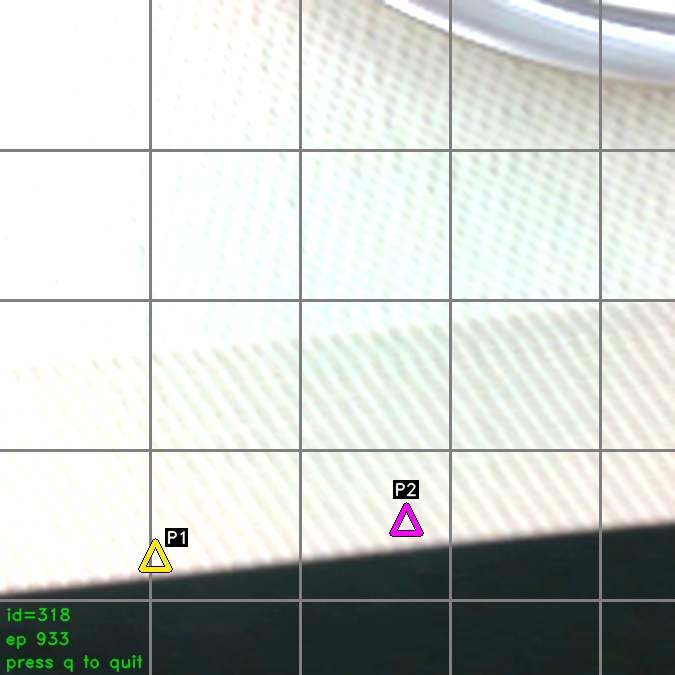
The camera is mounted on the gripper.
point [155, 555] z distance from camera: 18.7 cm.
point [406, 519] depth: 18.6 cm.
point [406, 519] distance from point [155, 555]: 3.3 cm.
